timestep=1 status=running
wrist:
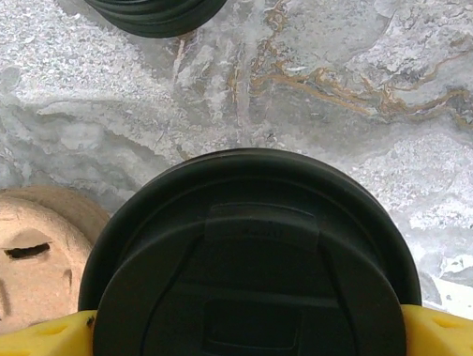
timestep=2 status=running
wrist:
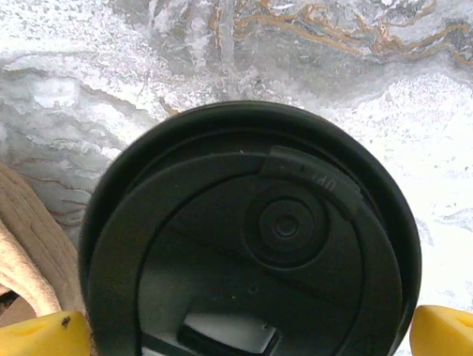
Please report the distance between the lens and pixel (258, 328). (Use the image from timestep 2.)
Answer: ~8.1 cm
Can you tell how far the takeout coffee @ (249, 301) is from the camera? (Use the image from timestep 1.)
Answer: ~7.6 cm
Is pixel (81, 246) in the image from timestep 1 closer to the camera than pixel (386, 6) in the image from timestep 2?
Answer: yep
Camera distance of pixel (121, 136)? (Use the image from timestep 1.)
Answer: ~20.6 cm
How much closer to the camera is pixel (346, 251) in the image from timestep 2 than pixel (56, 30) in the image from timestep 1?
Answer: 12.6 cm
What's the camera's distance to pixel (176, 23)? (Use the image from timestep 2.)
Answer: ~18.5 cm
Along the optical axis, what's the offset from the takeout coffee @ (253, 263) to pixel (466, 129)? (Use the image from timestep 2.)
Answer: ~11.5 cm
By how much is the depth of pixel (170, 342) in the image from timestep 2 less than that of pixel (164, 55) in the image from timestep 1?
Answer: 12.0 cm
